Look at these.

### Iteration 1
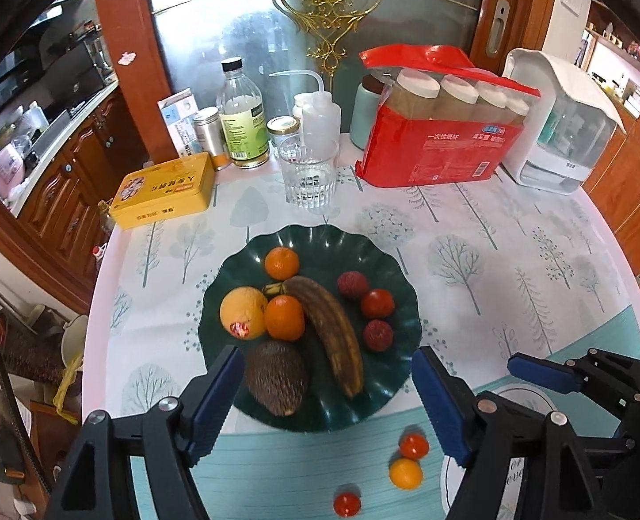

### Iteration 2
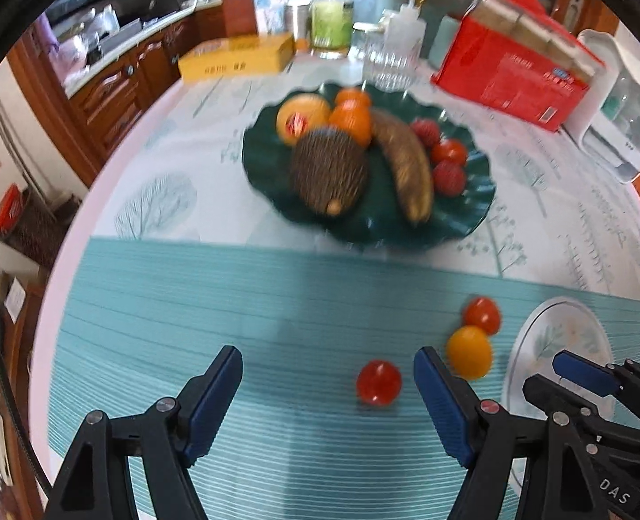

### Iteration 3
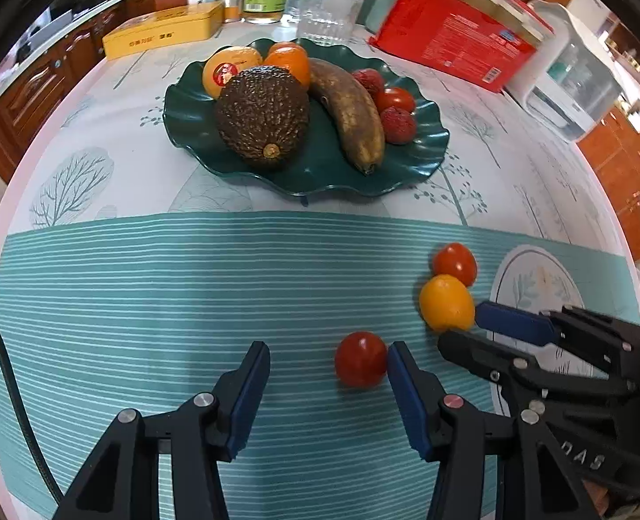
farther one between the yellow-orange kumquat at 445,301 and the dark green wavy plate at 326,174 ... The dark green wavy plate
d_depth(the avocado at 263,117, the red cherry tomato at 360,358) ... 2.1 centimeters
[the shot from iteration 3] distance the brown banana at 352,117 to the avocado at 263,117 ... 6.8 centimeters
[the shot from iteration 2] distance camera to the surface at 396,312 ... 18.3 centimeters
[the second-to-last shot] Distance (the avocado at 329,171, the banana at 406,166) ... 7.0 centimeters
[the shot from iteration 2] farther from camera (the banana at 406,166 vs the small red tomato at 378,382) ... The banana
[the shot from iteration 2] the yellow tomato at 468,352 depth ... 14.5 centimeters
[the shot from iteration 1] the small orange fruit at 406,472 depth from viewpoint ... 18.8 centimeters
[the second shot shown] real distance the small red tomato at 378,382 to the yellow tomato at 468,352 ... 6.1 centimeters
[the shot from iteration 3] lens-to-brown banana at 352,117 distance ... 16.9 centimeters
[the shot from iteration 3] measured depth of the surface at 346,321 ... 14.5 centimeters
